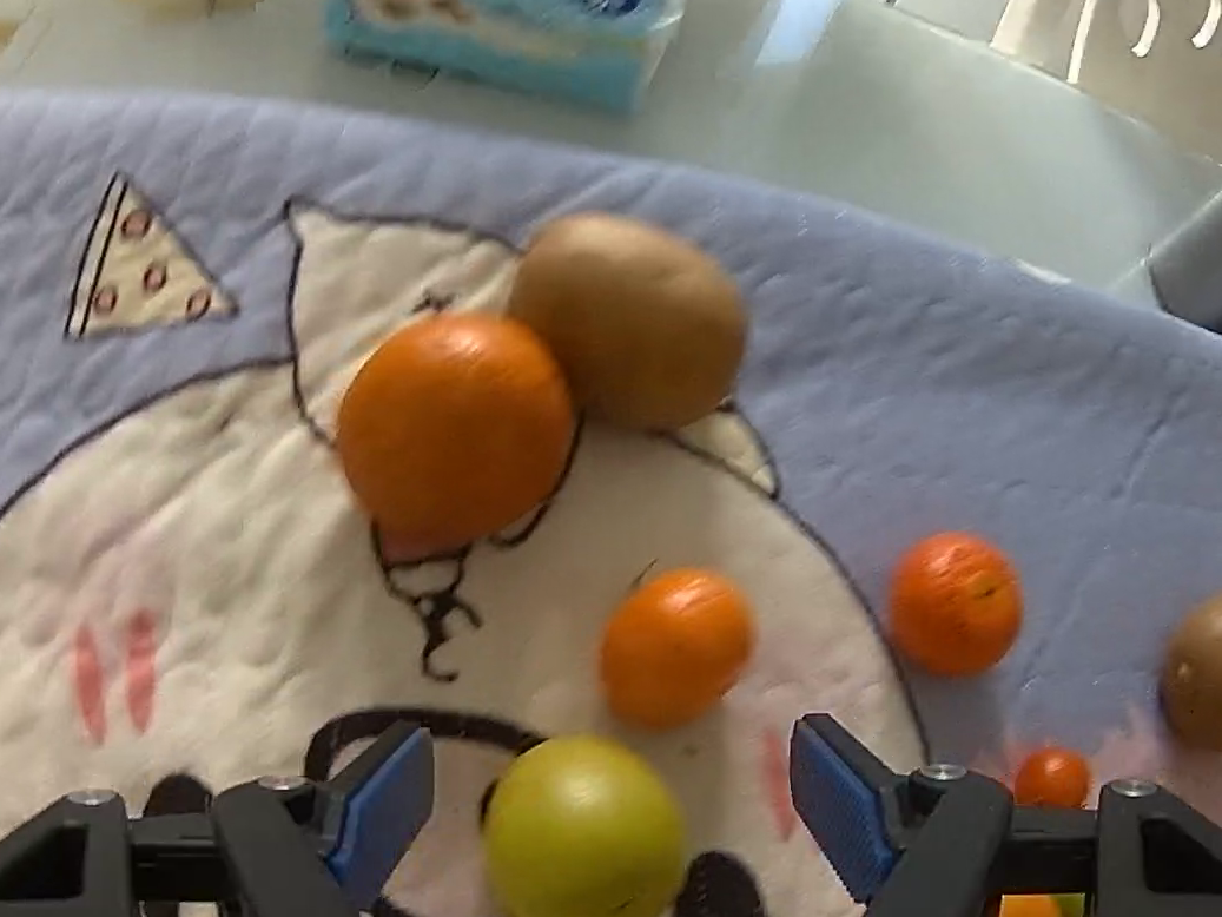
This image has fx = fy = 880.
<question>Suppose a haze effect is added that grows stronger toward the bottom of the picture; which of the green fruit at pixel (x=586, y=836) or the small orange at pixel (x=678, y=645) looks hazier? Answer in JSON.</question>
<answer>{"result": "the green fruit"}</answer>
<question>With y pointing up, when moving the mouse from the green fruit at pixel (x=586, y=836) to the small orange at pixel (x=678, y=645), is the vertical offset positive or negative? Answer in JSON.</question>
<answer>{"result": "positive"}</answer>
